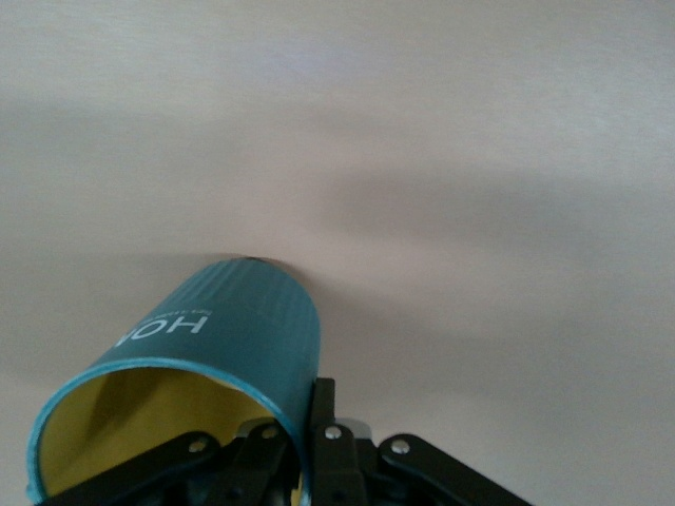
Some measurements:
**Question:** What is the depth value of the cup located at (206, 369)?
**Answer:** 108 mm.

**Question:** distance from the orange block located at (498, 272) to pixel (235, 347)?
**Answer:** This image doesn't seem to have an orange block in it.

